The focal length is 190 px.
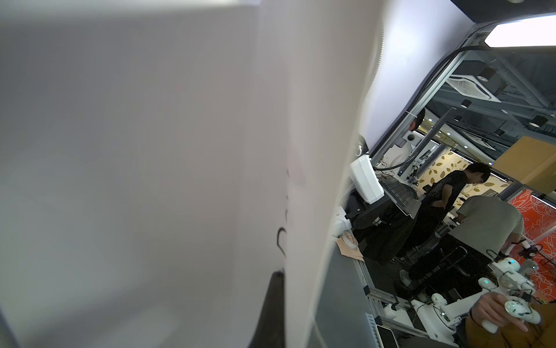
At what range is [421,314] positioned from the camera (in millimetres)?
848

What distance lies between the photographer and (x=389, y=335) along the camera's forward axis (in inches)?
27.78

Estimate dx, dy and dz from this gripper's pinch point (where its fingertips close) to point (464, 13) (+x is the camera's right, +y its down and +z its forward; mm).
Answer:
(568, -507, 503)

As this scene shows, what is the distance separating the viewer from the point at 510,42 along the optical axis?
48.8 centimetres

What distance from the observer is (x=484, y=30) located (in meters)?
0.57

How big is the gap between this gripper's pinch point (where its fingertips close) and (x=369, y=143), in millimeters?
796

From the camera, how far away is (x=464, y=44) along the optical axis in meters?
0.62

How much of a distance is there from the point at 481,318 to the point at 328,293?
1.721 feet

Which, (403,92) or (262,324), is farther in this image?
(403,92)

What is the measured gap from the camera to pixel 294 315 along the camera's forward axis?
0.07 metres

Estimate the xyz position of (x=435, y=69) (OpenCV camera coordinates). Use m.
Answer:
(0.529, -0.325, 0.663)

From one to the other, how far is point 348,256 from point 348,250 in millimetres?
39

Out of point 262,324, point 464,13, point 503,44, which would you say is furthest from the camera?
point 464,13

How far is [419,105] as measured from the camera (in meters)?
0.70

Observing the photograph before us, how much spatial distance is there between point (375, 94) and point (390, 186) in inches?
13.15

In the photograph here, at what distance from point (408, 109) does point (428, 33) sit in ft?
0.73

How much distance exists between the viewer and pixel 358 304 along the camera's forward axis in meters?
0.76

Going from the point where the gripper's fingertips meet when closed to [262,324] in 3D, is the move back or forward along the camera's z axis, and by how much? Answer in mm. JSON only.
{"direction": "back", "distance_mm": 31}

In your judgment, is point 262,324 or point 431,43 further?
point 431,43

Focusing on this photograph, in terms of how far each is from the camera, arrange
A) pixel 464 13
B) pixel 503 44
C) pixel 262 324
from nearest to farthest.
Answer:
pixel 262 324 → pixel 503 44 → pixel 464 13

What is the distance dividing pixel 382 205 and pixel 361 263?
582mm

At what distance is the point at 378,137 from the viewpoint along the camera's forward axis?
0.78 meters

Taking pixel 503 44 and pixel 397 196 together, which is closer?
pixel 503 44

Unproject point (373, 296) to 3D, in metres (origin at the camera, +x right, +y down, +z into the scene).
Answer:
(0.396, 0.494, 0.826)

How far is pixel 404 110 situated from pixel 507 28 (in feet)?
0.95

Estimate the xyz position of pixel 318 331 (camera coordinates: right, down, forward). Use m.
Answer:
(0.114, 0.452, 0.587)

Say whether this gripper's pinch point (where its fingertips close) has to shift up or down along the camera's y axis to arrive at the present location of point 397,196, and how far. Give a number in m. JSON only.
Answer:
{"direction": "down", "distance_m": 0.037}
